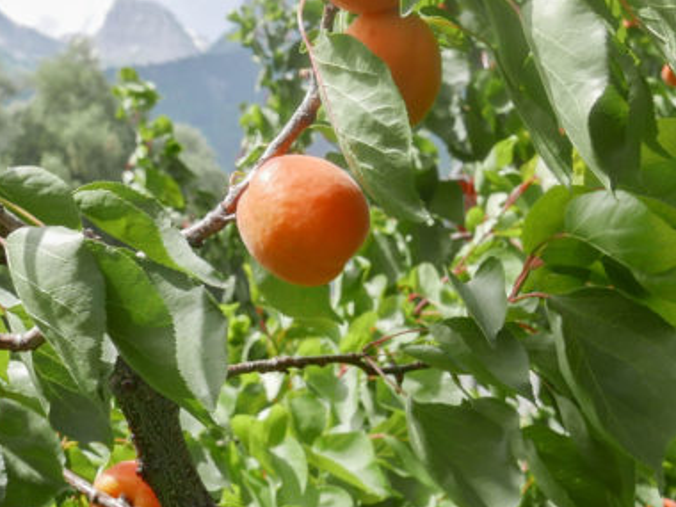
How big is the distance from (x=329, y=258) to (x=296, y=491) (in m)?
0.41

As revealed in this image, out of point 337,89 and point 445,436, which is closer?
point 337,89

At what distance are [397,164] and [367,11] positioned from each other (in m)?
0.11

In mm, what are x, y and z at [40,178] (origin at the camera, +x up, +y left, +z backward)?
(35, 139, -544)

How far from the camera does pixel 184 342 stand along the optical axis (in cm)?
48

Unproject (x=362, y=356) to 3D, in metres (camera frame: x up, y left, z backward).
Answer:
(-0.06, -0.01, -0.66)

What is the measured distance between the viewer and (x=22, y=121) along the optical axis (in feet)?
63.2

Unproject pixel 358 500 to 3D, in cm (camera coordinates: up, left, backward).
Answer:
(-26, -2, -125)

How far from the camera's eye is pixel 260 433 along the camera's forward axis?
41.4 inches

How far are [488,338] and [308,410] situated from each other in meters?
0.53

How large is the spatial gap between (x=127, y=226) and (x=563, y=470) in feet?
0.89

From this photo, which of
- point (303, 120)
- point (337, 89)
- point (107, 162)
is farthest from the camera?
point (107, 162)

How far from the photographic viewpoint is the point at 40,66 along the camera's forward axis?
20073 mm

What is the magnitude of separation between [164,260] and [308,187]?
76mm

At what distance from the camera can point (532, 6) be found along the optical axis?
0.43 metres

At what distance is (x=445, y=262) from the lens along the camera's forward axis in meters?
0.76

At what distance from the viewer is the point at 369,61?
0.48m

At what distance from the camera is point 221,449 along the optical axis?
4.06ft

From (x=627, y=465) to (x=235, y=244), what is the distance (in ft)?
10.1

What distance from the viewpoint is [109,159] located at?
17306 millimetres

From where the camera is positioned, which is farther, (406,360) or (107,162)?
(107,162)

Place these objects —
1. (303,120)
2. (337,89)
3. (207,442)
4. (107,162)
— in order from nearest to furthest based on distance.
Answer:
(337,89)
(303,120)
(207,442)
(107,162)
